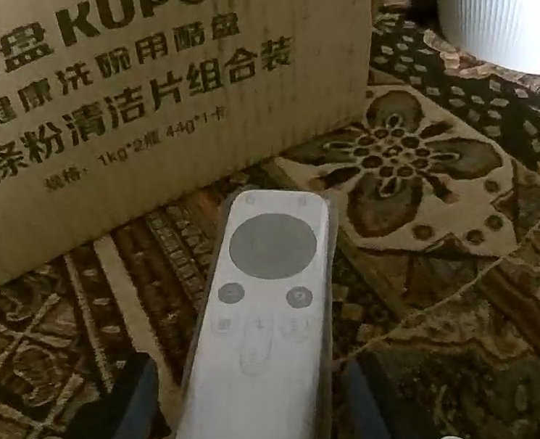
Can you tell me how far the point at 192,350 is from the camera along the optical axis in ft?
0.411

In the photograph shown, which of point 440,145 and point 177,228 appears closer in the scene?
point 177,228

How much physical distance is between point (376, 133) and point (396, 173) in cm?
3.1

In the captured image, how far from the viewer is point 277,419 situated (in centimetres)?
10.8

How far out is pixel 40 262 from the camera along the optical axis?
16.1cm

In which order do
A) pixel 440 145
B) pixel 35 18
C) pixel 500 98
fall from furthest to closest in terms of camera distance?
pixel 500 98
pixel 440 145
pixel 35 18

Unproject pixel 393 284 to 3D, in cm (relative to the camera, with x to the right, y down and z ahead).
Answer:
(4.3, 2.2, 14.9)

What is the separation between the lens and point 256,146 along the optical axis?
18.9 cm

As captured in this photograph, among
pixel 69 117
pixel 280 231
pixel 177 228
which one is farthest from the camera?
pixel 177 228

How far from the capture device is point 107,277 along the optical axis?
0.159m

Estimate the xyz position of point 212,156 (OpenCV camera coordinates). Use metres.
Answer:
(-0.023, -0.026, 0.179)

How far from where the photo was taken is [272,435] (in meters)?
0.104

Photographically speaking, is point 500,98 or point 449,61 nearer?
point 500,98

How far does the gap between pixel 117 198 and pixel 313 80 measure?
94 mm

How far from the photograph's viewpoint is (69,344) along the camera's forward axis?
139mm

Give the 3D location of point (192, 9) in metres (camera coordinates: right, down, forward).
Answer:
(-0.024, -0.069, 0.132)

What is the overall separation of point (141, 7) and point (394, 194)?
0.121 meters

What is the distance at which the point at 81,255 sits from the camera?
6.58 inches

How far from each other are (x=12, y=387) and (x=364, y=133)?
188 millimetres

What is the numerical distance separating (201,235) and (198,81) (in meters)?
0.059

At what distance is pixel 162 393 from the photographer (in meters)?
0.126

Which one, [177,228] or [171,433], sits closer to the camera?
[171,433]

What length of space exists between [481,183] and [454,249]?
0.045 metres
